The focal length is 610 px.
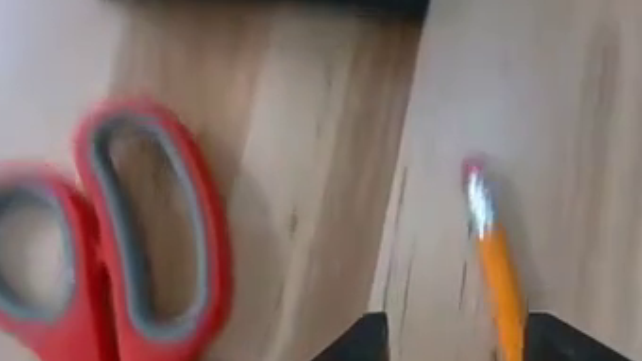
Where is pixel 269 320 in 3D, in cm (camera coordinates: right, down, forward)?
(-1.4, 3.8, 16.5)

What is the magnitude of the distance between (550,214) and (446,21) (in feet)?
0.212

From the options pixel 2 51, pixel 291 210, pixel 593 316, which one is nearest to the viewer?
pixel 593 316

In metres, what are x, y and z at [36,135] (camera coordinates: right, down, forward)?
(-0.081, -0.012, 0.191)

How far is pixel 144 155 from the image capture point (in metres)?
0.184

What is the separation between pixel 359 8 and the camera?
0.183 meters

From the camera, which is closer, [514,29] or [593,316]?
[593,316]

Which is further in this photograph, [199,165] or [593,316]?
[199,165]

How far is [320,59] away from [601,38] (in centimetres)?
8.2

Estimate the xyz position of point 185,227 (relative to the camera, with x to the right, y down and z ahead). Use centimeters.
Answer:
(-3.7, 1.3, 17.6)

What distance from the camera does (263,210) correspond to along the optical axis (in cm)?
17.4

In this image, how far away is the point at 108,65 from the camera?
0.637 feet

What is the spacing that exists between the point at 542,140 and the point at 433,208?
0.120 ft

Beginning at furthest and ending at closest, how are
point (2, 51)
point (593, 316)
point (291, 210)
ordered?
1. point (2, 51)
2. point (291, 210)
3. point (593, 316)

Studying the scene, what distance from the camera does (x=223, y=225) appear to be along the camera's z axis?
17.2 cm

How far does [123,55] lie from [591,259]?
147 mm

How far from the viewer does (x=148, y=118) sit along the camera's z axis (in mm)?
177

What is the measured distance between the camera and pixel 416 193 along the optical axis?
0.169m

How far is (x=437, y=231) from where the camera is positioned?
165mm

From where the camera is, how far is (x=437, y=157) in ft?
0.560

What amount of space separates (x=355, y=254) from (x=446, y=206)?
2.8cm

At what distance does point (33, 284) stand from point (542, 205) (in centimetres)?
14.2

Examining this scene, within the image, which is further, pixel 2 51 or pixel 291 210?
pixel 2 51
